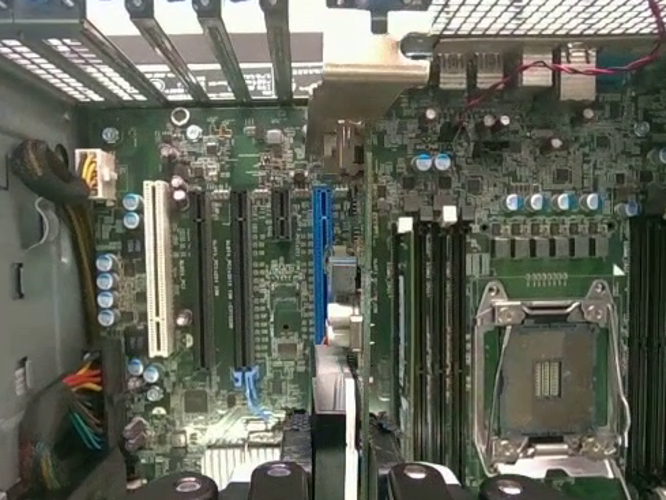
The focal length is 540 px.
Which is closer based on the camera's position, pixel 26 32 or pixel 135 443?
pixel 26 32

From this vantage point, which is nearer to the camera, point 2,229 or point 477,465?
point 2,229

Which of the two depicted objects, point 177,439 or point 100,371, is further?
point 177,439

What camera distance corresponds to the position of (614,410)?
283 millimetres

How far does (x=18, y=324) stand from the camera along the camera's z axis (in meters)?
0.21

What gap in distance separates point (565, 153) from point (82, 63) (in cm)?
22.9

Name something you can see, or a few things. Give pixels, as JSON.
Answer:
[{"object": "gpu", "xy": [339, 387]}]

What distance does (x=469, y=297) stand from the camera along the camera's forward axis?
0.911 ft

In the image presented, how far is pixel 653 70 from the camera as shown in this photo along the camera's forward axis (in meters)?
0.27

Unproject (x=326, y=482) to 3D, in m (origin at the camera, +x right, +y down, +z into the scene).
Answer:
(-0.002, 0.057, 0.130)

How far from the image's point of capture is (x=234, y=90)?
0.801 ft

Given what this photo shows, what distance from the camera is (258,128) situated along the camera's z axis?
269mm

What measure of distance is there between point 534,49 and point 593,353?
0.508ft

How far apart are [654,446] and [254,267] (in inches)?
9.00

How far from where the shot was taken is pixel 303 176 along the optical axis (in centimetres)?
26.9

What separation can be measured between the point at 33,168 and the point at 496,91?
0.696 feet

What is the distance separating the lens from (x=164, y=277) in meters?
0.26

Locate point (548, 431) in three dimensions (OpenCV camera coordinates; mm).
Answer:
(112, 95, 280)
